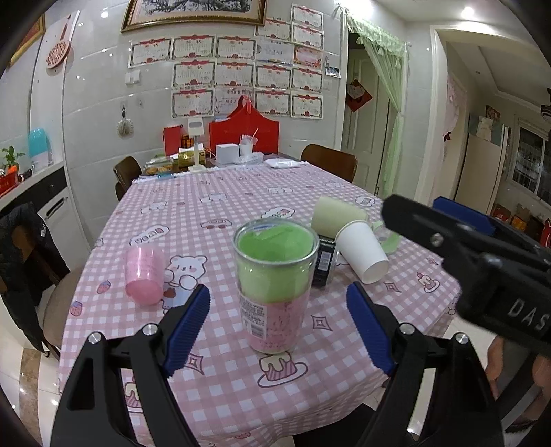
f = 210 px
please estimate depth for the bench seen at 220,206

539 mm

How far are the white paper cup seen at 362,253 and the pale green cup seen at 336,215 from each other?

104 mm

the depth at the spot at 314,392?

166 mm

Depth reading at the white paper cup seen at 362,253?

304 mm

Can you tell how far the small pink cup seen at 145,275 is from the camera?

229 mm

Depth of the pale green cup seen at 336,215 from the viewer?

385 mm

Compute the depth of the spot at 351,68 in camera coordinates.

1884 mm

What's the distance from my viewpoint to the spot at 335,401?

171 mm

